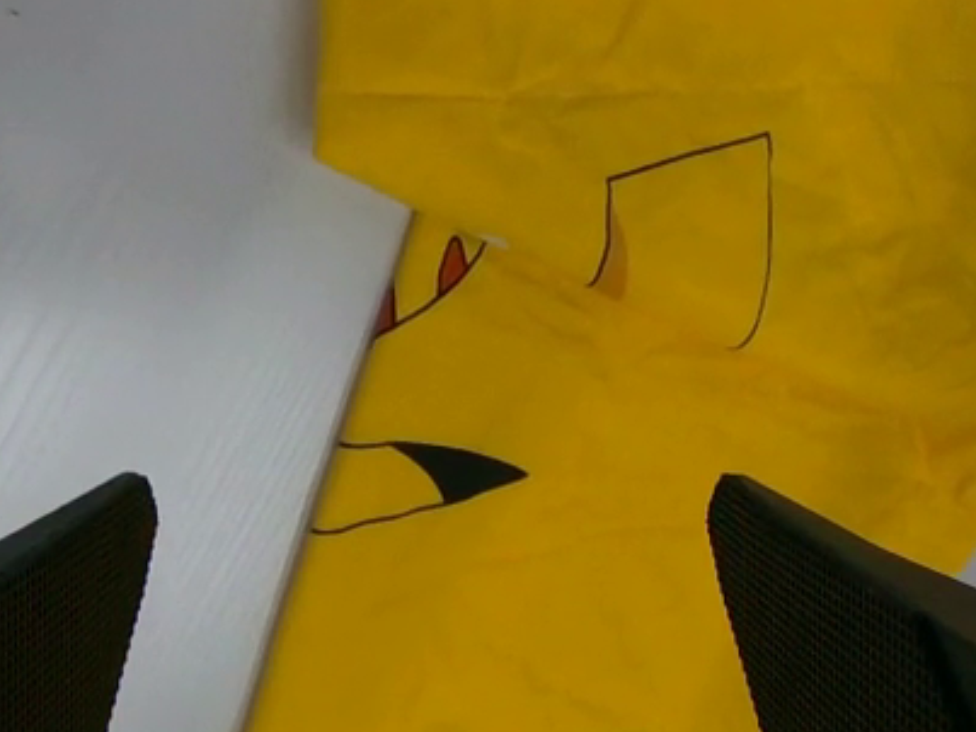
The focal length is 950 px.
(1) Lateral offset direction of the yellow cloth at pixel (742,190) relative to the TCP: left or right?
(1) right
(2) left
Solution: (1)
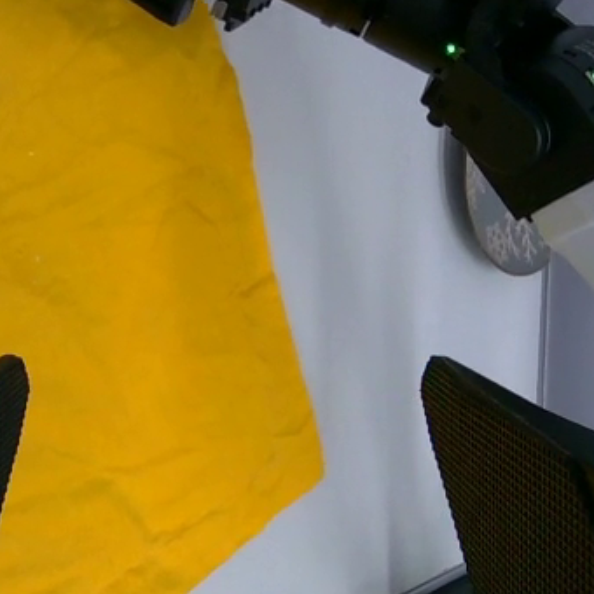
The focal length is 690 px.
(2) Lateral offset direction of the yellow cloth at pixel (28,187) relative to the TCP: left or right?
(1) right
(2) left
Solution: (2)
